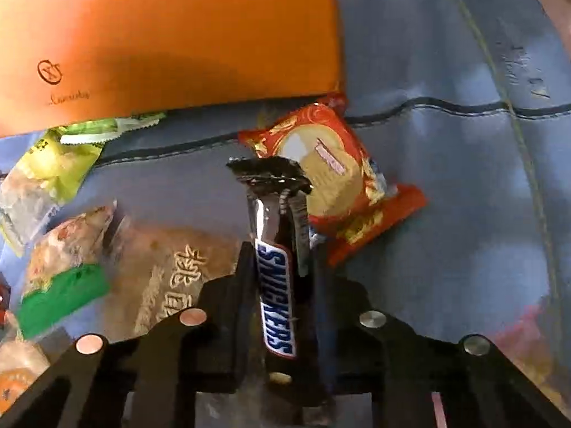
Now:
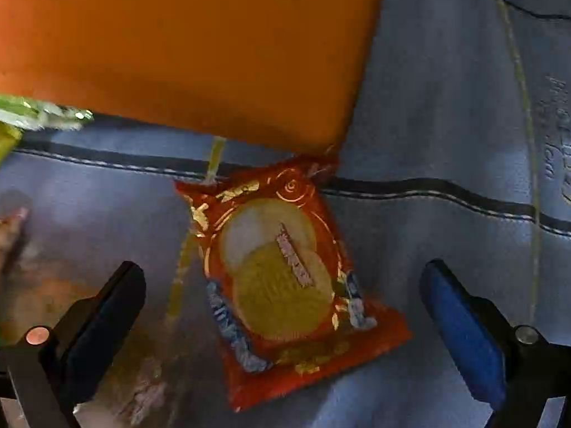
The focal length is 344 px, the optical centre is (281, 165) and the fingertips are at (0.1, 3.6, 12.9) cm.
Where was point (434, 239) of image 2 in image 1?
[431, 135]
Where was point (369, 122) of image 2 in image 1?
[362, 80]
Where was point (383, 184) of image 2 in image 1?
[384, 113]
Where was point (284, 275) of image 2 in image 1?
[325, 171]
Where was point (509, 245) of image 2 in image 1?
[493, 132]
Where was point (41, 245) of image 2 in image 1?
[135, 220]
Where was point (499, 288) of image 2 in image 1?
[496, 162]
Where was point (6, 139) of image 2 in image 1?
[88, 156]
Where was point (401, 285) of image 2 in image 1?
[413, 170]
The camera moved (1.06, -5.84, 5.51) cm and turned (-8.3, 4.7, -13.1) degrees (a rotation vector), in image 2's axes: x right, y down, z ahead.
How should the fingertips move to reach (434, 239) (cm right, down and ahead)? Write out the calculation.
Same point in image 1: (431, 135)
Lens distortion: noticeable, but triangulation still works here
With the camera's turn undone = (431, 135) rotated by (8.3, -4.7, 13.1) degrees = (409, 117)
Disparity in y = 117 - 239 = -122 px
Pixels from centre = 117 - 165 = -48 px
Depth = (focal length × move down - pixels from centre × move ahead) / disparity = (344 × (-5.84) - (-48) × 5.51) / (-122) = (-2008.96 - (-264.48)) / (-122) = -1744.48 / (-122) = 14.3 cm
Right of the camera ≈ 7.0 cm
Down from the camera ≈ 3.4 cm
From the fingertips = (right, down, depth) - fingertips = (7.0, 3.4, 14.3) - (0.1, 3.6, 12.9) = (6.9, -0.2, 1.4) cm
Would closing now pinch that exact spot? no
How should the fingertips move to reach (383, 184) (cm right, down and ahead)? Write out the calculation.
Same point in image 1: (384, 113)
Lens distortion: small
With the camera's turn undone = (384, 113) rotated by (8.3, -4.7, 13.1) degrees = (371, 85)
Disparity in y = 85 - 184 = -99 px
Pixels from centre = 85 - 165 = -80 px
Depth = (focal length × move down - pixels from centre × move ahead) / disparity = (344 × (-5.84) - (-80) × 5.51) / (-99) = (-2008.96 - (-440.8)) / (-99) = -1568.16 / (-99) = 15.8 cm
Right of the camera ≈ 4.9 cm
Down from the camera ≈ 0.9 cm
From the fingertips = (right, down, depth) - fingertips = (4.9, 0.9, 15.8) - (0.1, 3.6, 12.9) = (4.8, -2.7, 2.9) cm
Would closing now pinch that exact spot? no
